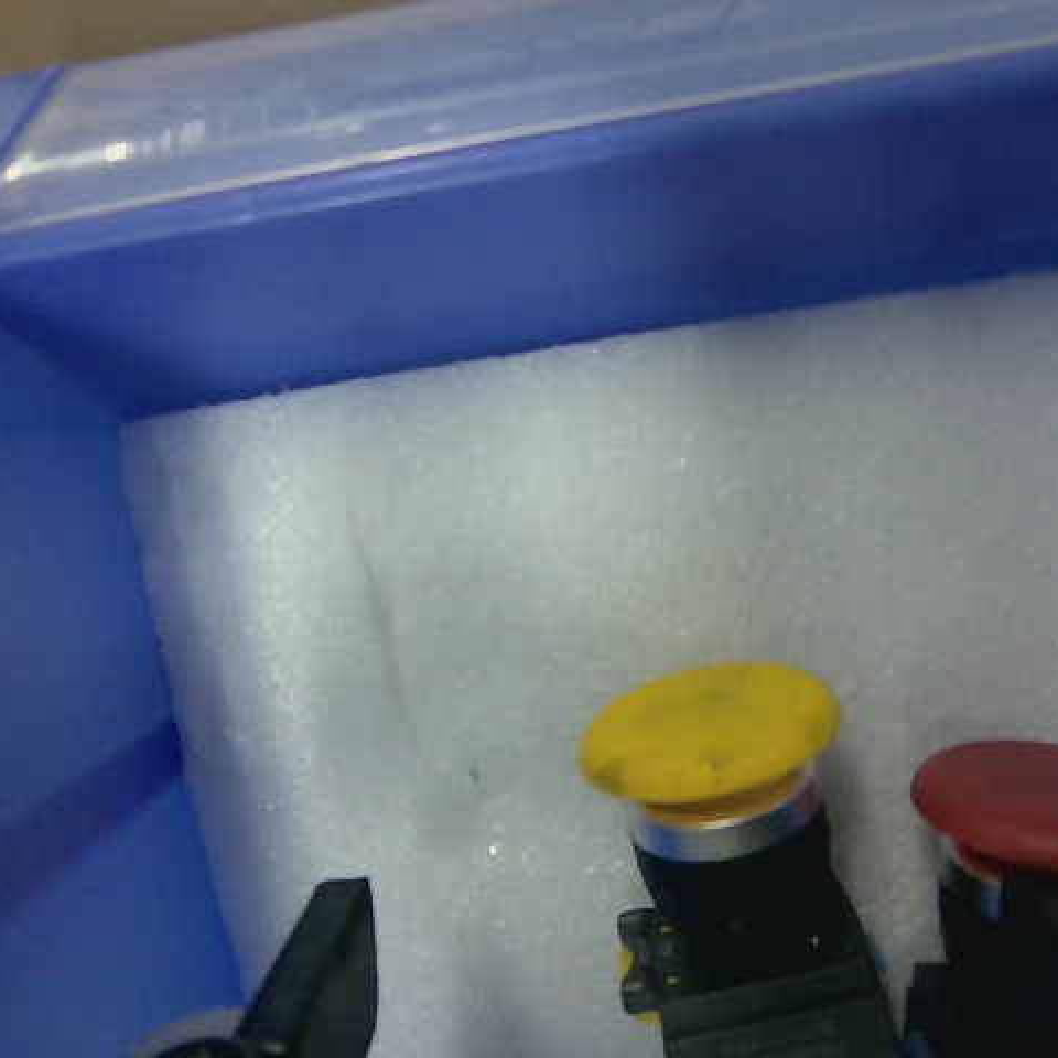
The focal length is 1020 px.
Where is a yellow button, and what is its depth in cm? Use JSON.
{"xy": [713, 732], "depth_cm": 14.8}
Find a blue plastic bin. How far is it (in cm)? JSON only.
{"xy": [51, 909], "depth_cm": 14.4}
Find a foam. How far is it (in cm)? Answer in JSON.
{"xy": [898, 497], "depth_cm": 17.3}
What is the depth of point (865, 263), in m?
0.163
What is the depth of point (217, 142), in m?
0.136
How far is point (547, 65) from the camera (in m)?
0.135
